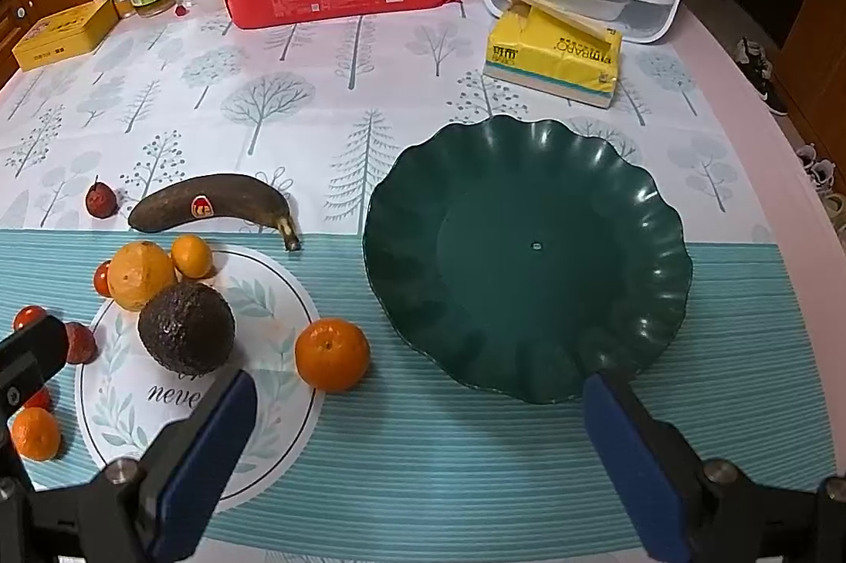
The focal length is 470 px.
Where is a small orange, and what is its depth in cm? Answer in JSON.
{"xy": [329, 352], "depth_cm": 26.4}
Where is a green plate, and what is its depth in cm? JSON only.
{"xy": [526, 257], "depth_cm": 33.3}
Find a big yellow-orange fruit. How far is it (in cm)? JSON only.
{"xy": [140, 268], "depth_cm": 28.2}
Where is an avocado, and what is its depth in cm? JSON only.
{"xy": [187, 320], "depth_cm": 25.8}
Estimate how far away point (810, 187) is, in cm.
38.9
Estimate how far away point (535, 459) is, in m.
0.26
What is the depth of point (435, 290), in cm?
31.7
